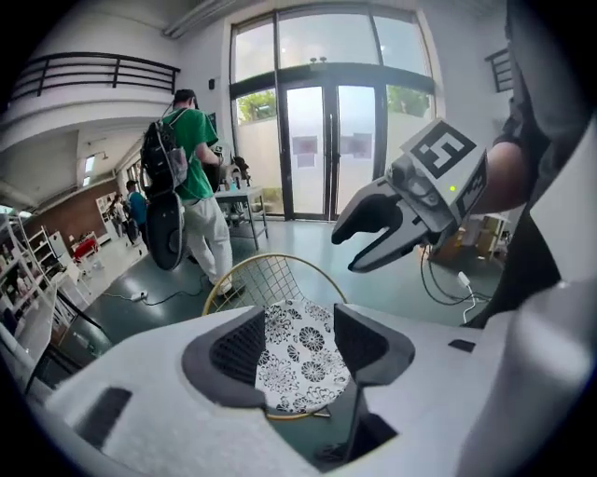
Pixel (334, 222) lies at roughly 264.5 cm from the camera.
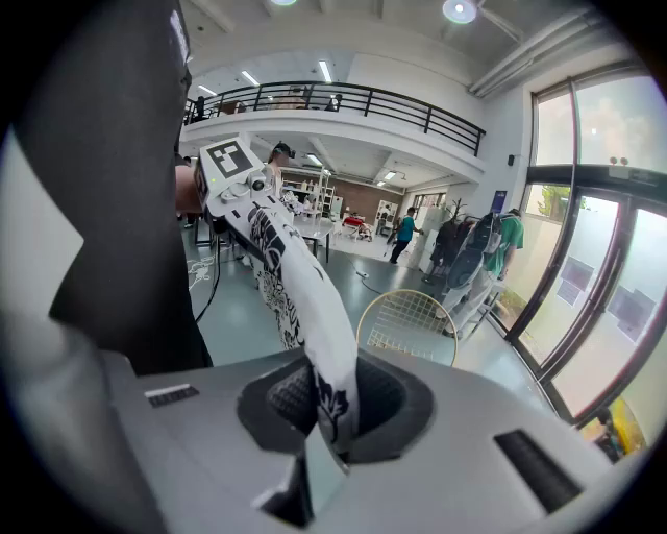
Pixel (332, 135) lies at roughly 275.5 cm from the camera.
